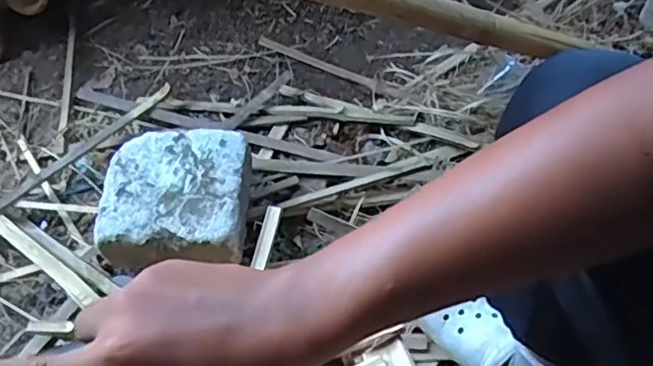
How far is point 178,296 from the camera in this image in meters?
0.319

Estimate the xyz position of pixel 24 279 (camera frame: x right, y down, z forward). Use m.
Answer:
(-0.442, 0.141, 0.909)

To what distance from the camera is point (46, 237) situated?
93.7cm

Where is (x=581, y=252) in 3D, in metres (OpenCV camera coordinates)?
(0.136, 0.037, 0.332)

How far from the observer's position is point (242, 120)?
3.511ft

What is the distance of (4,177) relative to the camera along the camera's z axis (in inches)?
40.42

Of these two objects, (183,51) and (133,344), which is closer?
(133,344)

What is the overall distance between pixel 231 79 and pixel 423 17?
1.508 feet

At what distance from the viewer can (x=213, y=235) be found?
2.713 feet

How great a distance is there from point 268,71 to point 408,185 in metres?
0.363

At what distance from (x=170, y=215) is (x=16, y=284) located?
272 millimetres

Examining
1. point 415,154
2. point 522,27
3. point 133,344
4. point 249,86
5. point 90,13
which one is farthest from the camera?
point 90,13

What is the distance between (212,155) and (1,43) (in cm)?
58.0

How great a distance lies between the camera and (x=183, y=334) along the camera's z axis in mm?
304

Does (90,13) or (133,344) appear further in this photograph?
(90,13)

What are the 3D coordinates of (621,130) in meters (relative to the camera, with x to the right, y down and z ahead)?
(0.147, -0.026, 0.309)

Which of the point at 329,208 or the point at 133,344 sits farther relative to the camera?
the point at 329,208

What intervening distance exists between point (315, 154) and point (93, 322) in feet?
2.324

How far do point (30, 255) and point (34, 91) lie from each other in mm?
402

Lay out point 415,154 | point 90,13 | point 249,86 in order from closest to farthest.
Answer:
point 415,154 < point 249,86 < point 90,13

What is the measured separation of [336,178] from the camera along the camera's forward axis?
0.970 metres

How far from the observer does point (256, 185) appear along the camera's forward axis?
0.998 metres

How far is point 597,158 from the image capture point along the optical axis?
1.025ft
